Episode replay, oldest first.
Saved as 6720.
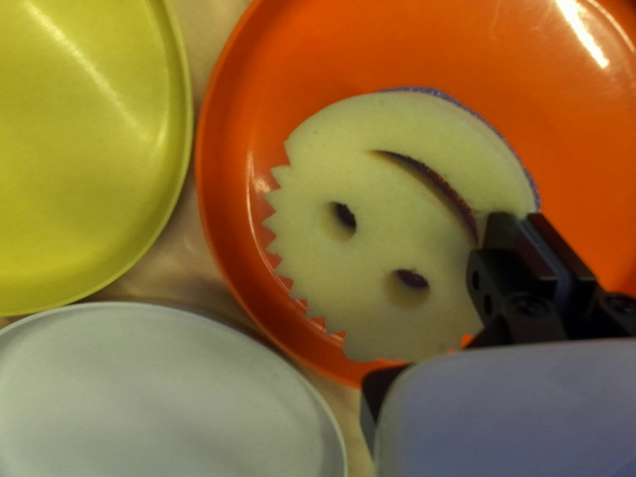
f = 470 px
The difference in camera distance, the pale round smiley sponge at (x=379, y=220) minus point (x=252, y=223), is -3.6 inches.
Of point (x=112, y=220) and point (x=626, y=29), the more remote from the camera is point (x=112, y=220).
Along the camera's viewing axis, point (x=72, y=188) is 9.8 inches out.
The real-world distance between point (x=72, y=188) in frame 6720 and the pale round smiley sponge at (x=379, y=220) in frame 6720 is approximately 6.8 inches.
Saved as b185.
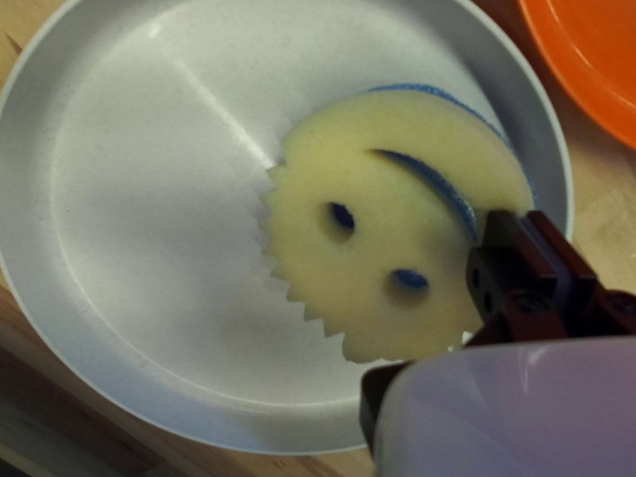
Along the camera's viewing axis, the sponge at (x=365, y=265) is 7.2 inches out.
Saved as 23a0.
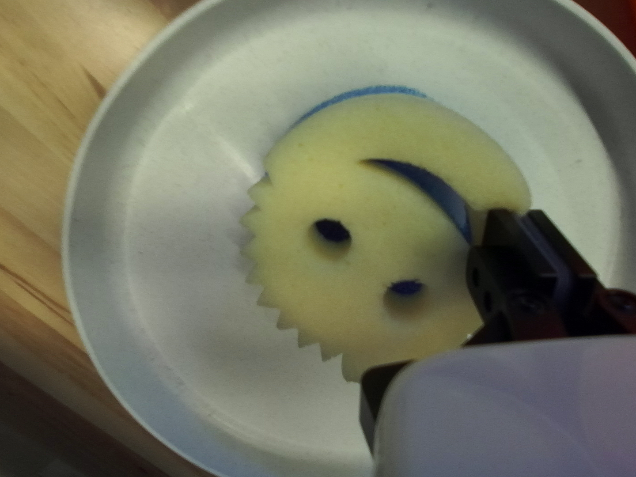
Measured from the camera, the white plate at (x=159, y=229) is 7.9 inches away.
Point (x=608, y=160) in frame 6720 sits 9.3 inches from the camera.
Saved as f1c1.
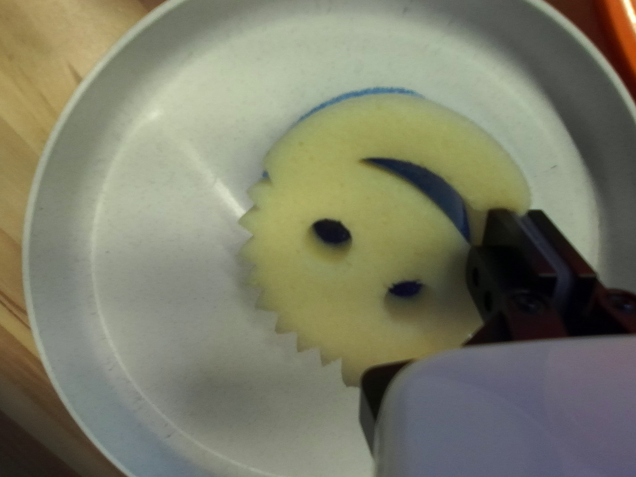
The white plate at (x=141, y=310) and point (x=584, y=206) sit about 7.8 inches from each other.
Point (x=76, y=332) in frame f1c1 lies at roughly 8.0 inches from the camera.
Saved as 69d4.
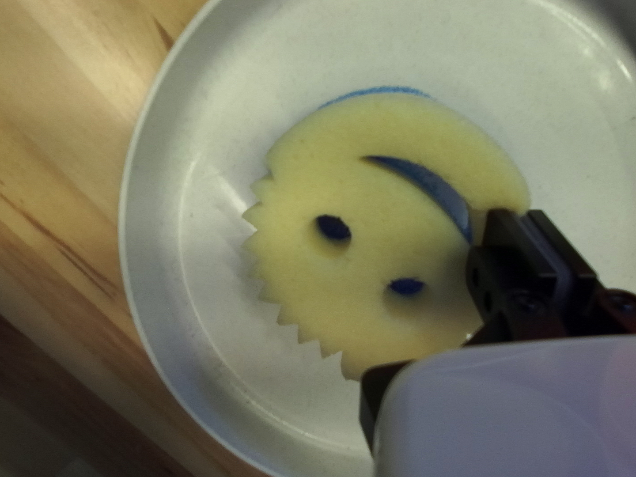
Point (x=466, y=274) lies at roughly 6.0 inches from the camera.
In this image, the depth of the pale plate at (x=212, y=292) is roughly 8.3 inches.
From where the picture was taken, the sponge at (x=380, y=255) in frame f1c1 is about 6.4 inches away.
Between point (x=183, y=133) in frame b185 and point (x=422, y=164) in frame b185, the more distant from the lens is point (x=183, y=133) in frame b185.
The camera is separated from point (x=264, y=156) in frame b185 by 8.2 inches.
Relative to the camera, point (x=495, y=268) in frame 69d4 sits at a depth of 5.2 inches.
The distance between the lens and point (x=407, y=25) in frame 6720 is 8.5 inches.
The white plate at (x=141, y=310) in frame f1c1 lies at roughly 8.2 inches from the camera.
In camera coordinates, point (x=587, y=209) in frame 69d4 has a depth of 8.1 inches.
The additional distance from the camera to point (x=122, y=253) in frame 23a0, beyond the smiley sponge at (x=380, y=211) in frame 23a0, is 1.9 inches.
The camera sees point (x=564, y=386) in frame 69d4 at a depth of 2.8 inches.
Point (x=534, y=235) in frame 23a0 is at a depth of 5.2 inches.
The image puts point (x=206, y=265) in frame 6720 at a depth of 10.6 inches.
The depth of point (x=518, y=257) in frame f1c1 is 5.0 inches.
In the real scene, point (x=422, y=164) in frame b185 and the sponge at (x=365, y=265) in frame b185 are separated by 1.8 inches, point to point.
